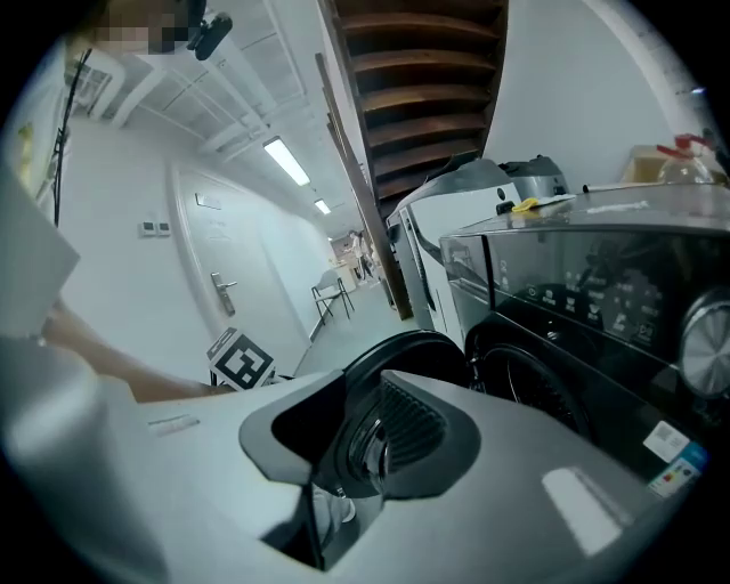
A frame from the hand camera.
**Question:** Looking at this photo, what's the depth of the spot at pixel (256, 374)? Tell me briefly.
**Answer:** The spot at pixel (256, 374) has a depth from the camera of 0.170 meters.

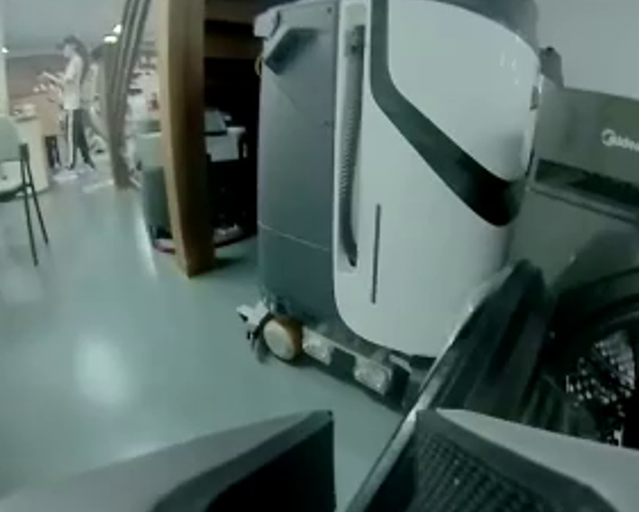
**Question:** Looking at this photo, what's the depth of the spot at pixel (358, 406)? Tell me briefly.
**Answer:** The spot at pixel (358, 406) has a depth from the camera of 0.931 meters.

